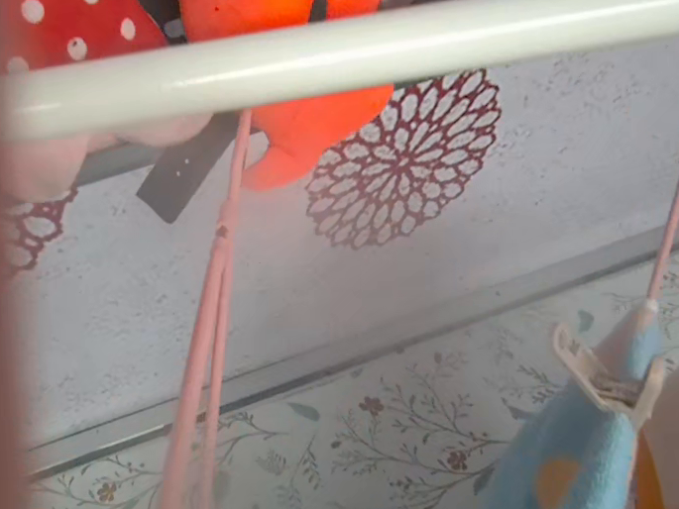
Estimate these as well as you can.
How much more distant than point (99, 331) is point (453, 335)? Approximately 16.4 centimetres
Tell me which of point (514, 54) and point (631, 366) sits nearer to the lens. Point (514, 54)
What distance is point (296, 271) from the camera at? Approximately 58.5 centimetres
Has point (557, 461) got more than 20 centimetres of space between it and the camera? (Y/N) Y
Using depth, how far is point (631, 366) from point (453, 335)? Approximately 32.7 centimetres
How far away from the viewer does point (365, 254) sit? Approximately 61.9 centimetres
